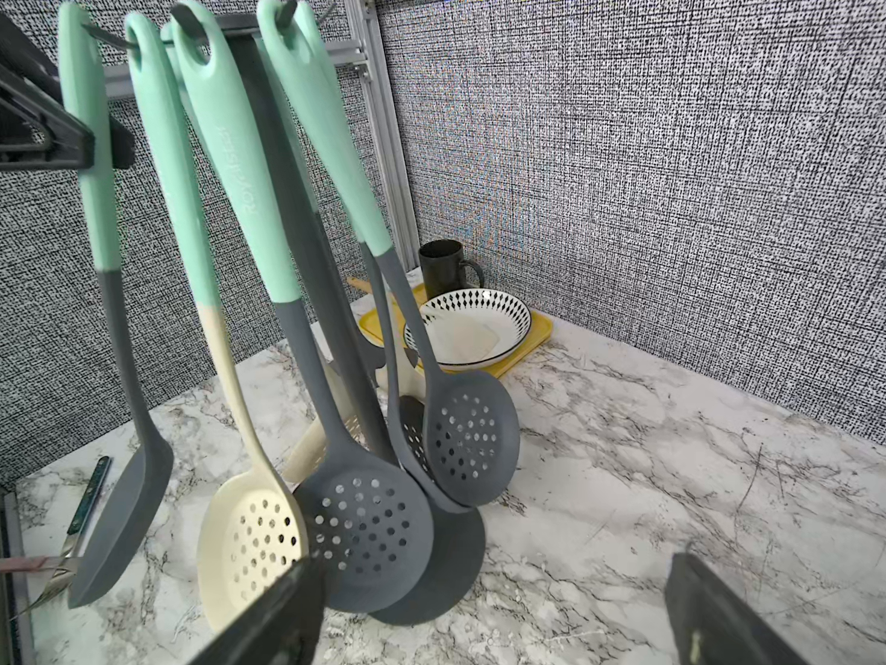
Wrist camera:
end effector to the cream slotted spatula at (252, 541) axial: 0.119 meters
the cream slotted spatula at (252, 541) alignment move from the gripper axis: 0.159 meters left, 0.131 meters down
